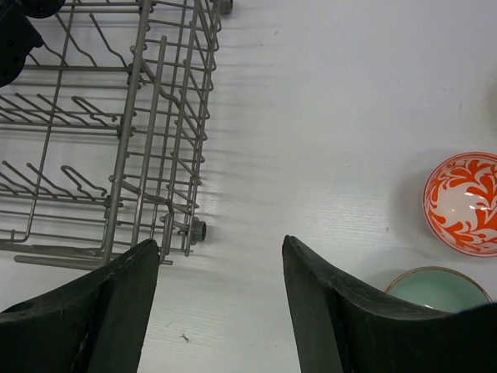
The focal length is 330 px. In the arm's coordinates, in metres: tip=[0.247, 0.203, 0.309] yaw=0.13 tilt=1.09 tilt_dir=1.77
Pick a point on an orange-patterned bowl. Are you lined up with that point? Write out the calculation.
Orange-patterned bowl: pixel (460, 188)
Spot straight below the gripper: (257, 263)
Gap right in the image ≈ 0.246 m
Gap up in the image ≈ 0.084 m
Image right, in the arm's axes = (cos(yaw), sin(yaw)) = (cos(0.13), sin(0.13)) = (0.992, 0.130)
Image up, in the arm's axes = (-sin(yaw), cos(yaw)) = (-0.130, 0.992)
Move = gap right × image right + gap up × image up = 0.246 × (0.992, 0.130) + 0.084 × (-0.130, 0.992) = (0.233, 0.115) m
Target = tip + move = (0.247, 0.203) + (0.233, 0.115) = (0.480, 0.318) m
Length of the move = √(0.233² + 0.115²) = 0.260 m
Lined up (within 0.02 m)? 0.260 ≥ 0.02, so no
